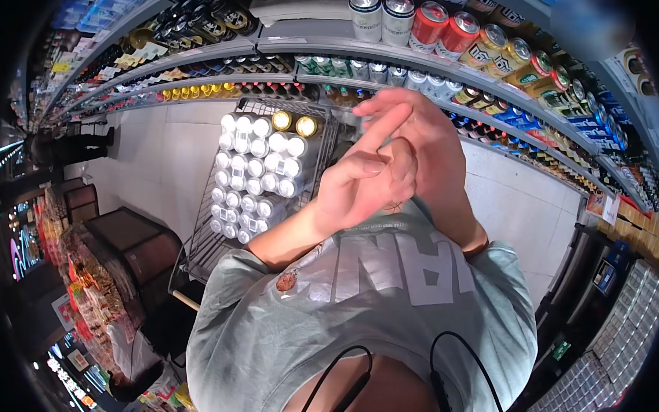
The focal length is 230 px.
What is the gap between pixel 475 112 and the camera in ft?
2.365

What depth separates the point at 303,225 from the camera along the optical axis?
0.289 meters

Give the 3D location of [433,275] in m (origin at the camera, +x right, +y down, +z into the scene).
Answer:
(0.120, 0.080, 0.231)

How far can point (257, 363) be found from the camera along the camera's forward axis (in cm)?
17.0

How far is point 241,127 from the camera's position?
656 millimetres

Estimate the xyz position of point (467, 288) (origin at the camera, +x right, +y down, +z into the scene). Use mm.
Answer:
(162, 97, 215)

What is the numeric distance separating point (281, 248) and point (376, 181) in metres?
0.171

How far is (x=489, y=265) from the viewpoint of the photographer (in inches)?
11.02

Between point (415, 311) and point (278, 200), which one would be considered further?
point (278, 200)

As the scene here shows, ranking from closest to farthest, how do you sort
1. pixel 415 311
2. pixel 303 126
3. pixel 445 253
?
pixel 415 311 < pixel 445 253 < pixel 303 126

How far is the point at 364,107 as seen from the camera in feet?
0.578

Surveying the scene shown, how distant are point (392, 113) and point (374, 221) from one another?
0.201 m

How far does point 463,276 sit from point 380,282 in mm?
106

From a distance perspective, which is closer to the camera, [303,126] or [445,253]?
[445,253]

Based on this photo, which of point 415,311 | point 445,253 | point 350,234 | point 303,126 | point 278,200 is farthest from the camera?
point 278,200

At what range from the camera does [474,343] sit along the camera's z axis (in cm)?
16.4

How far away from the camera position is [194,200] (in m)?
1.837

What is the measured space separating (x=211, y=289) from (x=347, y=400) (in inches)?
10.07

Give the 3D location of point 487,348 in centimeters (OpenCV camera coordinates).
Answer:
(16.7, 15.0, 15.7)

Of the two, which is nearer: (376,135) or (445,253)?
(376,135)

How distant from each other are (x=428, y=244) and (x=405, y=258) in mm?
44

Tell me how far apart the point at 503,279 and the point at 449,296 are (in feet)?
0.459

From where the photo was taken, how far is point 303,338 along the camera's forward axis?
0.184 meters
